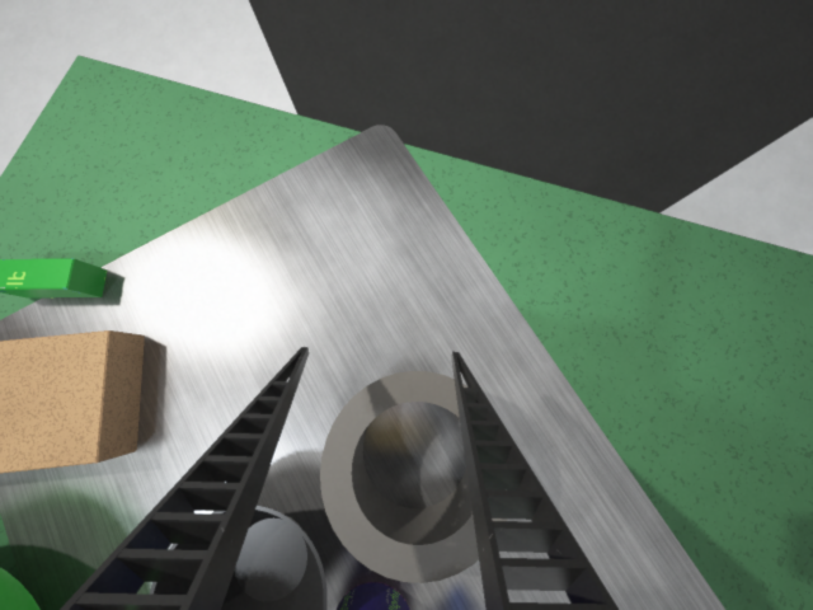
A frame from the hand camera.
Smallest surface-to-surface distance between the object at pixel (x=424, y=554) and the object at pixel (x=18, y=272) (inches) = 8.5
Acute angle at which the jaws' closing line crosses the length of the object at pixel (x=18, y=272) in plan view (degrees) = 2
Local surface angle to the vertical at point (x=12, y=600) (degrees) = 15
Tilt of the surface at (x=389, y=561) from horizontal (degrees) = 0
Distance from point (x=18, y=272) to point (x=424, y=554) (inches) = 13.2
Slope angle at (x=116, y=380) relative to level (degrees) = 90
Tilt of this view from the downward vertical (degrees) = 12
